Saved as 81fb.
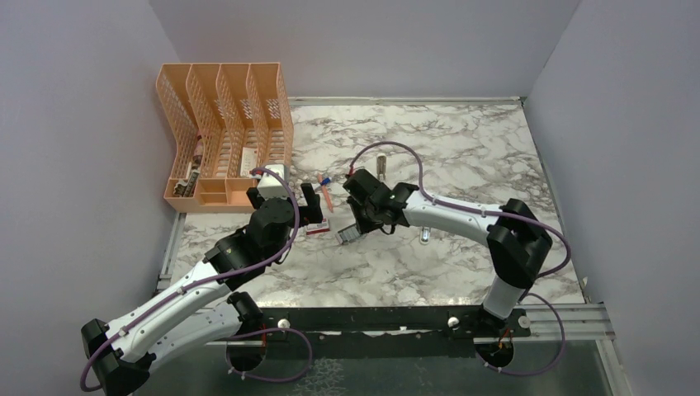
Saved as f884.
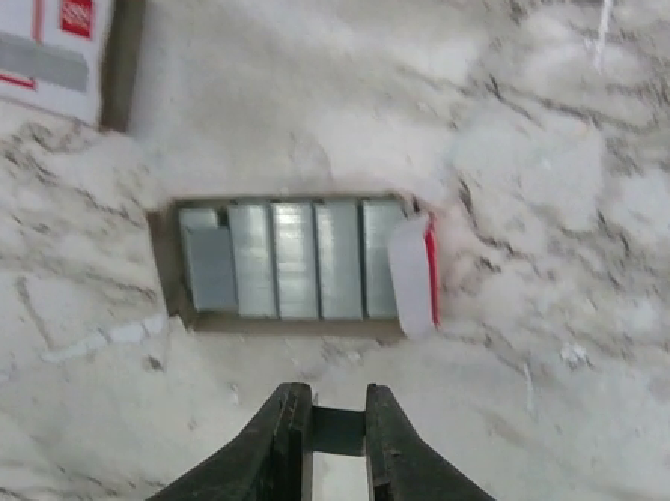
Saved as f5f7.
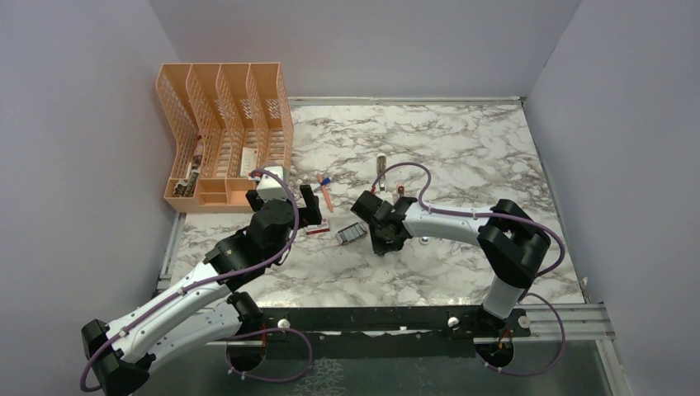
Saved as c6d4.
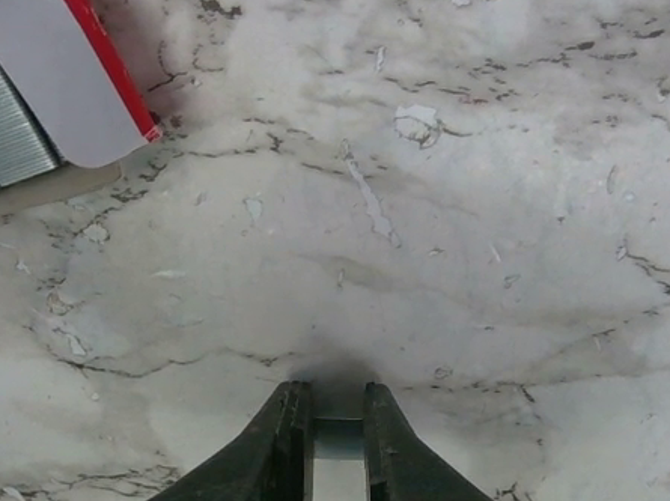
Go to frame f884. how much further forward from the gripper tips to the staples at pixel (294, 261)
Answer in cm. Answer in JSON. {"answer_cm": 5.6}
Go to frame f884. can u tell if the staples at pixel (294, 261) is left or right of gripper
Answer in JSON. {"answer": "left"}
